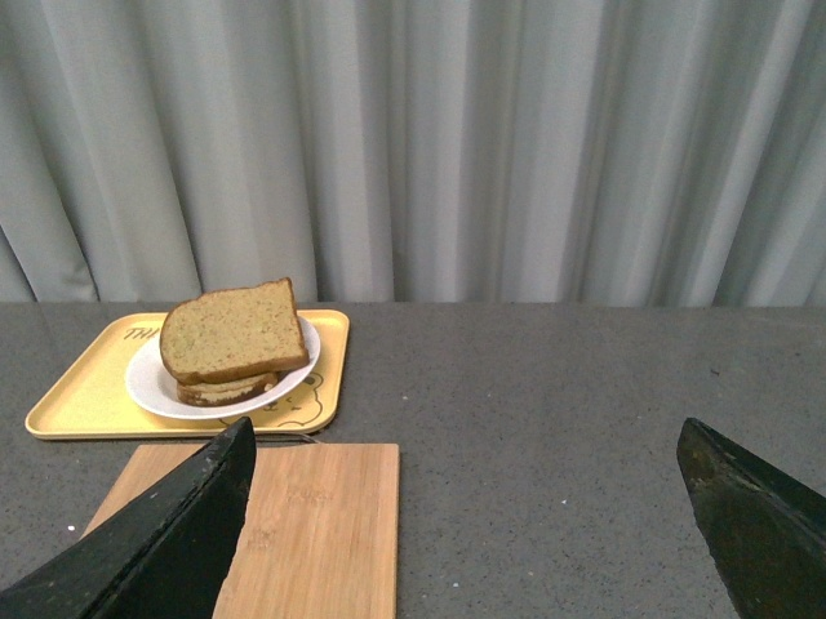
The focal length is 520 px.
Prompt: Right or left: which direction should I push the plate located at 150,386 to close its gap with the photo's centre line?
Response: right

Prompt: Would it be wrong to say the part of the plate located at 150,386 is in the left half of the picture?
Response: no

